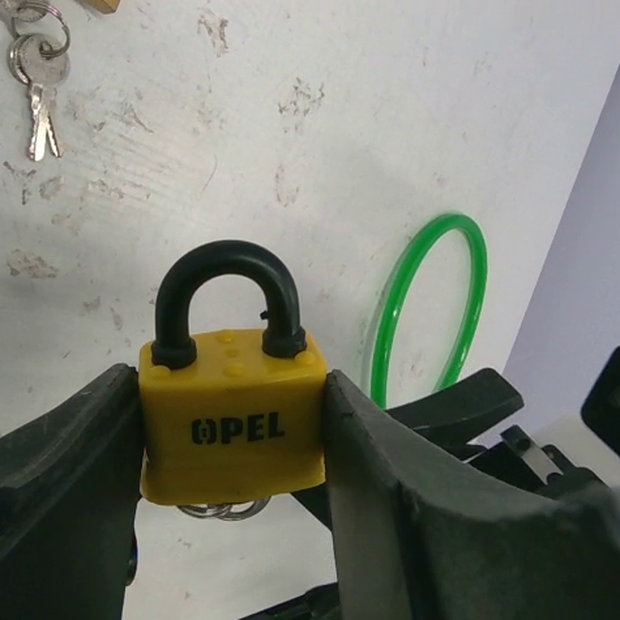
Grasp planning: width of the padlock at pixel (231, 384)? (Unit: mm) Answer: About 43mm across.
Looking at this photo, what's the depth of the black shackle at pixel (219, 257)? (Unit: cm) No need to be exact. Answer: Approximately 13cm.
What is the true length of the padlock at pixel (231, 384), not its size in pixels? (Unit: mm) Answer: Roughly 63mm.
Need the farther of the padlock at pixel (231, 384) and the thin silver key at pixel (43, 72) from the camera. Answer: It would be the thin silver key.
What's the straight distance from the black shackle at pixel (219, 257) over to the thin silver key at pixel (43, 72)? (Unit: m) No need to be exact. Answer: It comes to 0.13m.
